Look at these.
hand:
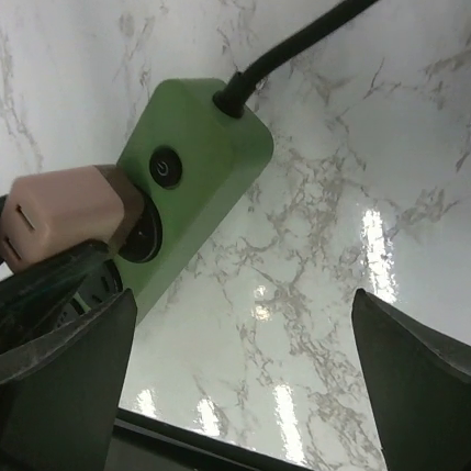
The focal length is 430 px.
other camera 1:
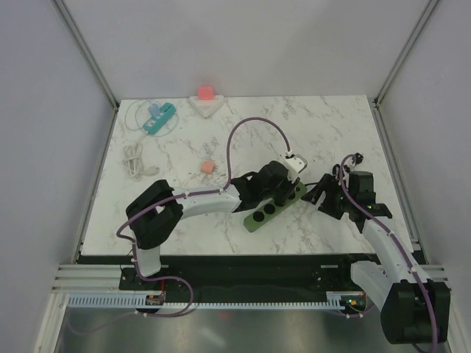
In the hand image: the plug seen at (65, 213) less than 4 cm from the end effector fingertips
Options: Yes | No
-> No
